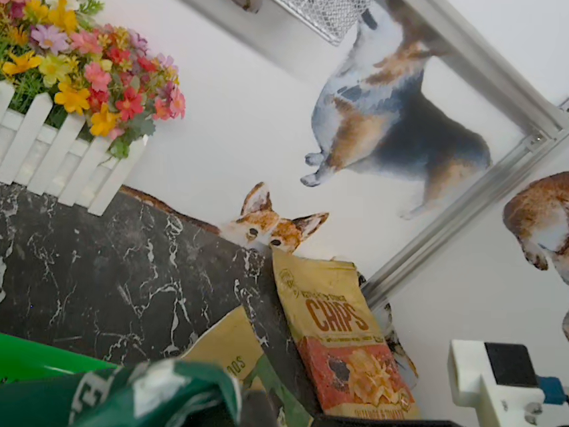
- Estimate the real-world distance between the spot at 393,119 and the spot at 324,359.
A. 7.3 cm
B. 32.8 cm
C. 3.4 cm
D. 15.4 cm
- B
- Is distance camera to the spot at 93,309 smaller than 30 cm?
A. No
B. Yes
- A
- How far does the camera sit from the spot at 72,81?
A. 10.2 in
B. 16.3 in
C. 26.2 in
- B
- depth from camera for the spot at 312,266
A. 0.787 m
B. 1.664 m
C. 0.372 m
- A
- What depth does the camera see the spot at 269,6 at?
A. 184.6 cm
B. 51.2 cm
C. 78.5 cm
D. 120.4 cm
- B
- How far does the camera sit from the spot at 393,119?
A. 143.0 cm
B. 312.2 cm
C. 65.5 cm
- C
